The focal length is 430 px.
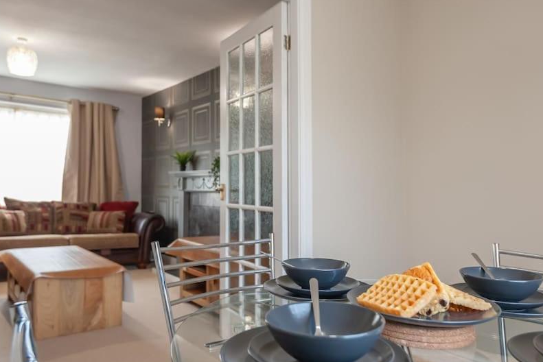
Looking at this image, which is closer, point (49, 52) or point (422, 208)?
point (422, 208)

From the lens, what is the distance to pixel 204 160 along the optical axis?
213 inches

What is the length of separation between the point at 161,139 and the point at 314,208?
450 centimetres

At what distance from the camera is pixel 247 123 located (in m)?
2.82

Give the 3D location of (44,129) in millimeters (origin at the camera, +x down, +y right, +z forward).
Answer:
(-742, -3306, 6227)

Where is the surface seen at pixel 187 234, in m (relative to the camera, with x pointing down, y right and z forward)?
(0.71, -1.12, 5.65)

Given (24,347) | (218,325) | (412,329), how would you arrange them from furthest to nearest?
(218,325)
(412,329)
(24,347)

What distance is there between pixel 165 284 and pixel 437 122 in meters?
2.19

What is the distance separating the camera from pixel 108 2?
3.48 meters

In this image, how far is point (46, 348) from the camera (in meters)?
2.82

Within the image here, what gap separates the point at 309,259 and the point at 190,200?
4.55 m

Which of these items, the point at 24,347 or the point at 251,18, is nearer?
the point at 24,347

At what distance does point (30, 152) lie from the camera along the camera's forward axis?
613 centimetres

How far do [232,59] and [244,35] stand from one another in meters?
0.21

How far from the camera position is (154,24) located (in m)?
3.92

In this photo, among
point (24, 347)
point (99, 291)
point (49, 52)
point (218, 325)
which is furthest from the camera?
point (49, 52)

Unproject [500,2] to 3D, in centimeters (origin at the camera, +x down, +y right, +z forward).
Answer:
(-105, 134, 249)

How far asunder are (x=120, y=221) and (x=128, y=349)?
3.28 metres

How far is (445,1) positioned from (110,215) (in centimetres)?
483

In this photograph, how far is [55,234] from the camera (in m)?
5.52

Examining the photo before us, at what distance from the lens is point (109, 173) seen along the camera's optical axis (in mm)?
6544

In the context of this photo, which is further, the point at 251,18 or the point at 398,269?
the point at 251,18

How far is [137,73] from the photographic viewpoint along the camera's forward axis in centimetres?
554
